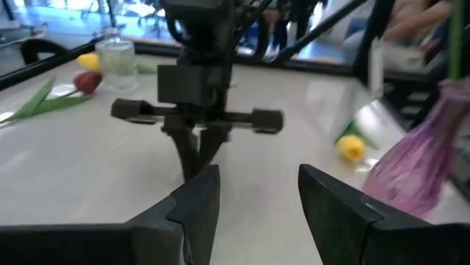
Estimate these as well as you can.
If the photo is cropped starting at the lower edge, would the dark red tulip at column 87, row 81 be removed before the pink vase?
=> no
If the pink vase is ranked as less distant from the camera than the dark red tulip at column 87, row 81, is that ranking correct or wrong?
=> correct
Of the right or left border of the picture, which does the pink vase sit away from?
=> left
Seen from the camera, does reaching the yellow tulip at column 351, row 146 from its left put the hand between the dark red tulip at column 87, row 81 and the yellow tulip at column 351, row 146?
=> yes
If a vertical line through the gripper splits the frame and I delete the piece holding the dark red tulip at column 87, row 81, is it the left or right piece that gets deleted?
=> left
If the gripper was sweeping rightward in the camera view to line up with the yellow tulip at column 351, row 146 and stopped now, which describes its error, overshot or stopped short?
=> stopped short
